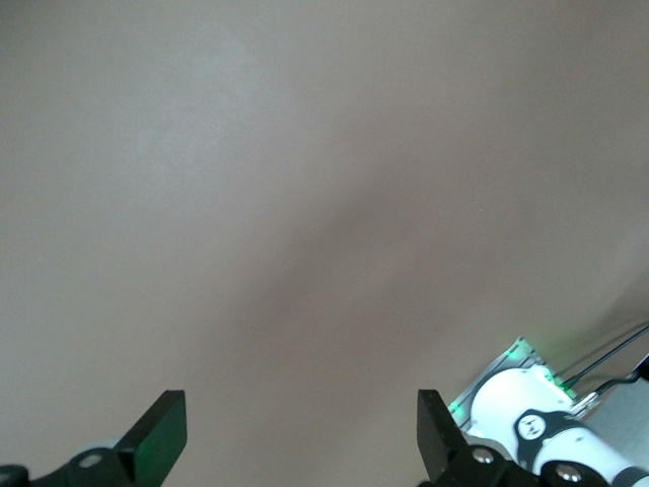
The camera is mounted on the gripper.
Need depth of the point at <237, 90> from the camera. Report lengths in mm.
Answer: 505
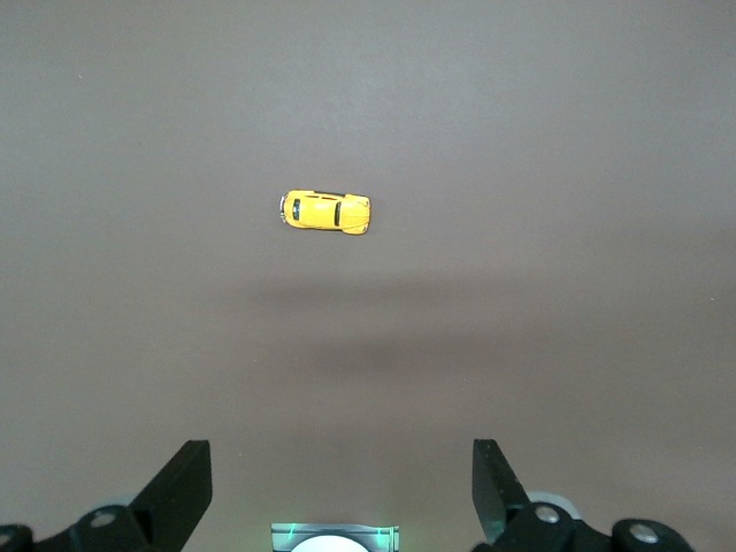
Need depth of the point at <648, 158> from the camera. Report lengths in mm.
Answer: 539
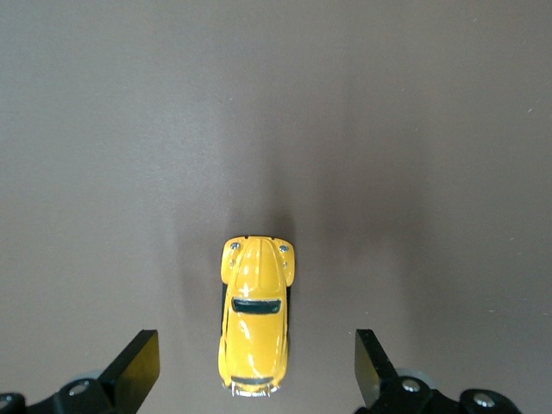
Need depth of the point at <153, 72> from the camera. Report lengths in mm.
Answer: 211
